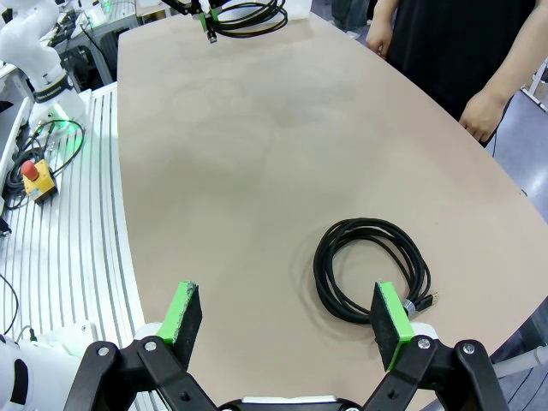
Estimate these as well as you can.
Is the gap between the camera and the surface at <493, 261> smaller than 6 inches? no
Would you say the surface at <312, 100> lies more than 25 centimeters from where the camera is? yes
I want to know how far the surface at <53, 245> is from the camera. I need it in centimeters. 54.9
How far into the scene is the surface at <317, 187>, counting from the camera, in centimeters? 42.1
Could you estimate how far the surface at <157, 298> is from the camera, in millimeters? 337
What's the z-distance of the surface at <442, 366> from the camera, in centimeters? 8.3
